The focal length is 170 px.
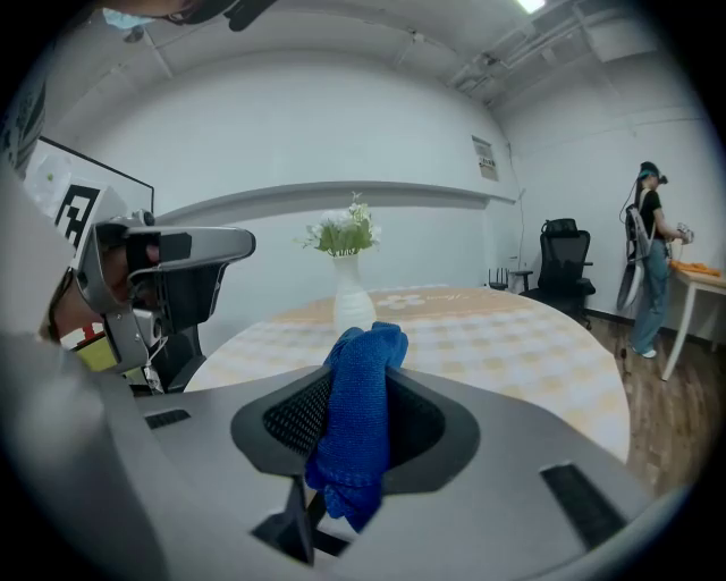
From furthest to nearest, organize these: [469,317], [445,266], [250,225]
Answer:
[445,266]
[250,225]
[469,317]

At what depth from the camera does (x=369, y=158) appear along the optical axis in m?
1.124

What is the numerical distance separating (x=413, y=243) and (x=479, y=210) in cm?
109.8

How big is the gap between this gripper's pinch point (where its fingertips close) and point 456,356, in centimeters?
25.9

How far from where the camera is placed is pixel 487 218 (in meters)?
1.740

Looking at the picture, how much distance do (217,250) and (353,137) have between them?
58.33 inches

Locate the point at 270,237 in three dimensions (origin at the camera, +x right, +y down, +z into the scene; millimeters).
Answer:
(-674, -377, 1153)

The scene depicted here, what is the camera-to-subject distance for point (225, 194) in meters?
0.865

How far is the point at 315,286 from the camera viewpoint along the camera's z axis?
129.9 cm

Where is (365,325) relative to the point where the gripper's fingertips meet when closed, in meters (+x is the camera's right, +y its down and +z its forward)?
(0.016, 0.026, 0.259)

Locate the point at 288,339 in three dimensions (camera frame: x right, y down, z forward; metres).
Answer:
(-0.204, 0.143, 0.446)

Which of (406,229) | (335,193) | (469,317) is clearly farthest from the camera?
(406,229)

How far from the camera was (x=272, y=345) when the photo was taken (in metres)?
0.422

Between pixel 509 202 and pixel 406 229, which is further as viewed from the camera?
pixel 509 202

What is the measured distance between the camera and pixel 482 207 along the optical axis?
1737mm

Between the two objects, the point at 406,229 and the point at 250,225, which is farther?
the point at 406,229

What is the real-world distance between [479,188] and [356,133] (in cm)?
140.8

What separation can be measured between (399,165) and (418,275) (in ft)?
3.216

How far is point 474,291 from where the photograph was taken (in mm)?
628

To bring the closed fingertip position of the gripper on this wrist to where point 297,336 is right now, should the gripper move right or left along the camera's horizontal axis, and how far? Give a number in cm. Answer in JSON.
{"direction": "left", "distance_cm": 17.6}

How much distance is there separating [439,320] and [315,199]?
123.5 centimetres

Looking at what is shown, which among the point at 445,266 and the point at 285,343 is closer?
the point at 285,343

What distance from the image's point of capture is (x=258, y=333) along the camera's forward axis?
513 millimetres

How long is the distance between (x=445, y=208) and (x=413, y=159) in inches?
24.00

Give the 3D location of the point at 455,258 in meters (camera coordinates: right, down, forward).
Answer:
(1.004, -0.328, 1.690)

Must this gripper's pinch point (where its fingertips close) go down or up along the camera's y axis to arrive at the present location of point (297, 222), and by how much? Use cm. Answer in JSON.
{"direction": "up", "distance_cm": 54.8}

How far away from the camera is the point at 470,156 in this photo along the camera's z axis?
142.5 cm
